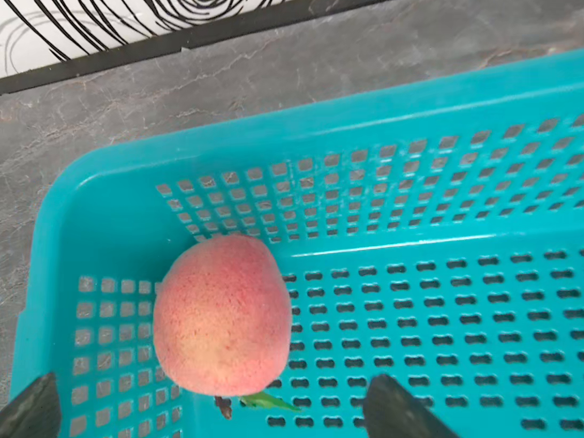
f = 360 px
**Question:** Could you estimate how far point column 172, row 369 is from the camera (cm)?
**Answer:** 16.0 centimeters

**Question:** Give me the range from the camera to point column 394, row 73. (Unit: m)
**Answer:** 0.254 meters

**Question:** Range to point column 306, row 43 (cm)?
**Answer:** 26.4 centimeters

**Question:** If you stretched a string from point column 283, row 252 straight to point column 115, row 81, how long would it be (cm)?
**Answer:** 19.5 centimeters

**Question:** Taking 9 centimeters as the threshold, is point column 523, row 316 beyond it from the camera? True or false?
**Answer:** True

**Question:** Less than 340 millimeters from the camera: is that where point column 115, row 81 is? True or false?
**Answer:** True

